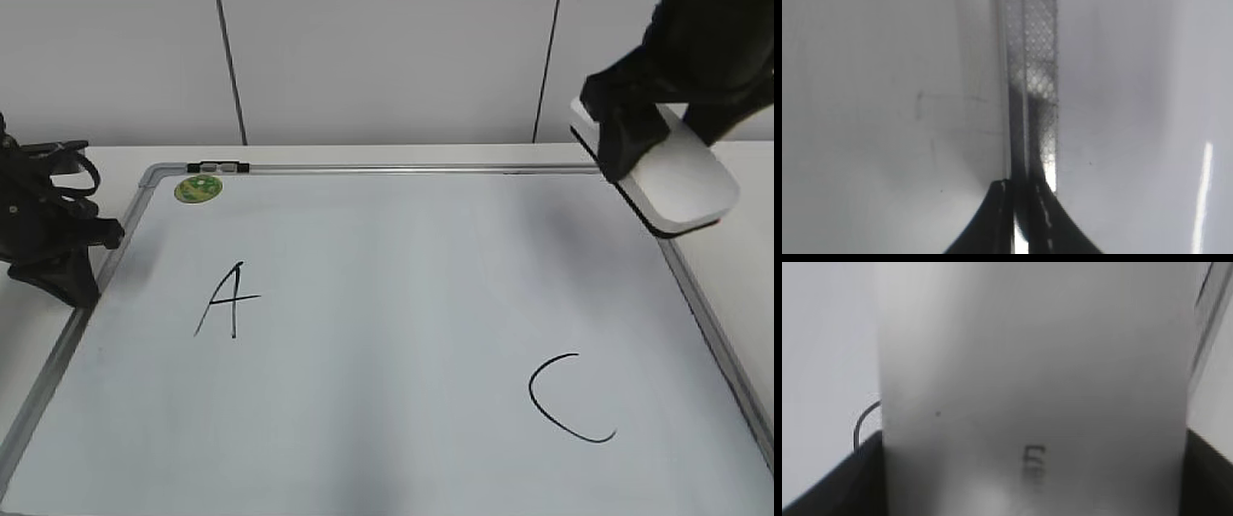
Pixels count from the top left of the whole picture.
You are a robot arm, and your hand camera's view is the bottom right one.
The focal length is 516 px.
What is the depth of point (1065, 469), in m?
0.101
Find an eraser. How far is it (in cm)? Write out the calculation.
Pixel: (1035, 396)
Edges: (881, 387), (1185, 387)
Size in the image = 1185 - 881 = 304 px
Real size ≈ 5.8 cm
Distance = focal length · real size / size in the image = 516 · 5.8 / 304 = 9.8 cm
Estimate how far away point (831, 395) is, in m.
0.304
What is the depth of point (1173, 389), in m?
0.099
